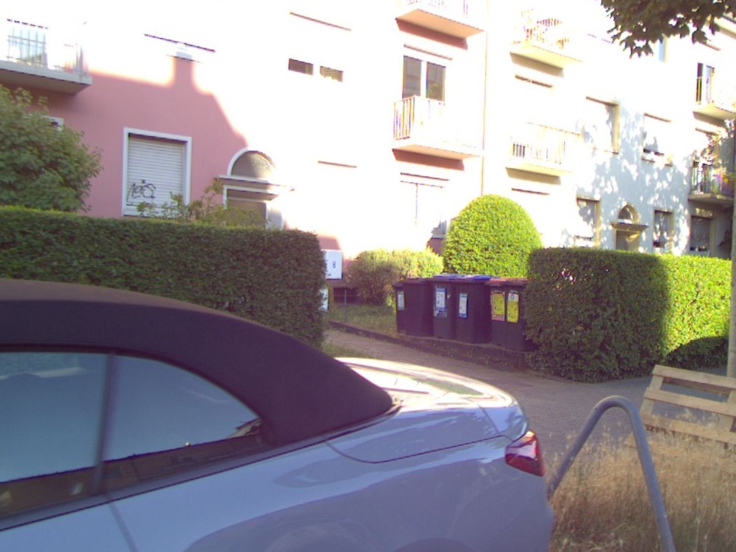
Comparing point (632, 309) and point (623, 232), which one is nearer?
point (632, 309)

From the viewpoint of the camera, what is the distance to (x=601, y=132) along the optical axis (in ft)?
75.0

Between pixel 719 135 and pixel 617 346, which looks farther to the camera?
pixel 719 135

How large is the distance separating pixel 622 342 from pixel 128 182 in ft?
30.3

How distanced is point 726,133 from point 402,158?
15.4 m

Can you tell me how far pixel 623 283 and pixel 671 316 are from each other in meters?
1.32

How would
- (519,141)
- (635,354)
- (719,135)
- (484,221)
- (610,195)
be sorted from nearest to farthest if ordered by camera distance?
(635,354) → (484,221) → (519,141) → (610,195) → (719,135)

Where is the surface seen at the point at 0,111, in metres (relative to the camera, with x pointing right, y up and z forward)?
(-4.87, 2.11, 10.24)

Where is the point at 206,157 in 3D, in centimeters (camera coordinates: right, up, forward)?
(-313, 222, 1493)

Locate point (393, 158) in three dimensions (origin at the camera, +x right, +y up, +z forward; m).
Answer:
(0.64, 2.66, 17.78)

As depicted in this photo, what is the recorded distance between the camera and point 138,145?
46.9 feet

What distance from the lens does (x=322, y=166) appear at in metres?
16.8

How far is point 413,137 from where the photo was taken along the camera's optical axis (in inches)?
675

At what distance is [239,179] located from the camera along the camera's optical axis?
15.3 m

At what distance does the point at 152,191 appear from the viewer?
1446 centimetres

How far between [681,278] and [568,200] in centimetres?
1103

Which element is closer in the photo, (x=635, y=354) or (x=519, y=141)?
(x=635, y=354)

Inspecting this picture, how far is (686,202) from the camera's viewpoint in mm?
25647

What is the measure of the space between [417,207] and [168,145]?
6461 mm

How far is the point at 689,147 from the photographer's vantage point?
83.7ft

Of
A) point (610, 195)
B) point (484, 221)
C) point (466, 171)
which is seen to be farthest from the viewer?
point (610, 195)

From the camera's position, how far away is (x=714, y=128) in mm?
26849

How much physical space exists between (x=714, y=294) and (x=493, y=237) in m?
5.76
